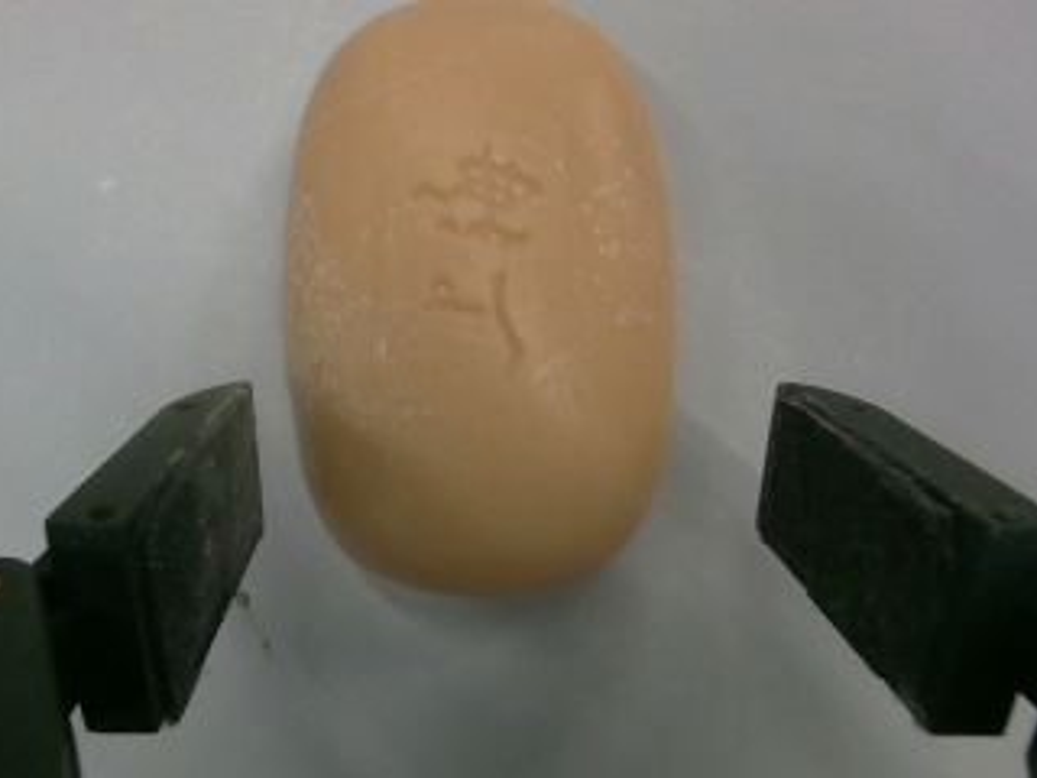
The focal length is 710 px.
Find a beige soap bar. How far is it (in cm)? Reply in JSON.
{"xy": [477, 235], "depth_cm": 9.5}
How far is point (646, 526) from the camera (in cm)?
11.6
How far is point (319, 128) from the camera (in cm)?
10.3
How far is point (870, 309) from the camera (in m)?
0.12
